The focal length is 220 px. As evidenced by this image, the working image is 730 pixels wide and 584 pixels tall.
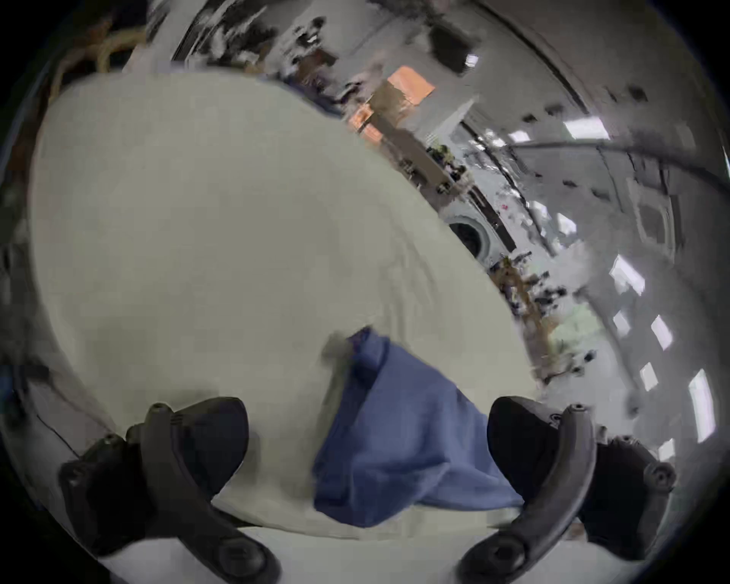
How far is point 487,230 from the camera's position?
1.33 metres

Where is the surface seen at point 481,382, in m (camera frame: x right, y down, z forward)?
(0.214, 0.166, 0.343)

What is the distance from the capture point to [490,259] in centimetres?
144.6

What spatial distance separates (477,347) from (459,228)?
124.6 centimetres

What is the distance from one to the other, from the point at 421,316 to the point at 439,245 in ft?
1.17

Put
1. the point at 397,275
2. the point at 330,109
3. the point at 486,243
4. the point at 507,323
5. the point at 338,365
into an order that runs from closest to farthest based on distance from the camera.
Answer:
the point at 338,365 < the point at 397,275 < the point at 330,109 < the point at 507,323 < the point at 486,243

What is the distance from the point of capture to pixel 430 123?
444.2 cm

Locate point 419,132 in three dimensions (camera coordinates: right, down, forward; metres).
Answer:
(1.463, -4.295, 4.679)

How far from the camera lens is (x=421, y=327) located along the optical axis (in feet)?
0.91

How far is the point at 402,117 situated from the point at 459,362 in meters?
1.85

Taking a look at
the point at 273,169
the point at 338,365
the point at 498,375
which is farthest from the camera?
the point at 498,375

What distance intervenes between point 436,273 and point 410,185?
0.64 m

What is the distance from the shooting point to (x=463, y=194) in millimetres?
1250

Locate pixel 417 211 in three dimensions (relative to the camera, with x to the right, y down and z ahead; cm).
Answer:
(15.6, -24.4, 61.1)

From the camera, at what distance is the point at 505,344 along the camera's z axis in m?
0.65

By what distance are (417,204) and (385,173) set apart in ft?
0.50

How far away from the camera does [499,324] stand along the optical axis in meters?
0.70

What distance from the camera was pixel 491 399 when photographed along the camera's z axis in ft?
1.13

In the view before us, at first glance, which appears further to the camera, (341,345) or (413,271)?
(413,271)

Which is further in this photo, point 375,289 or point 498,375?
point 498,375

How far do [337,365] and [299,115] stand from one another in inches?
23.02

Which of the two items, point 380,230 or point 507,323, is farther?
point 507,323

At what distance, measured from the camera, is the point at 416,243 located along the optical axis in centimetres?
43.3
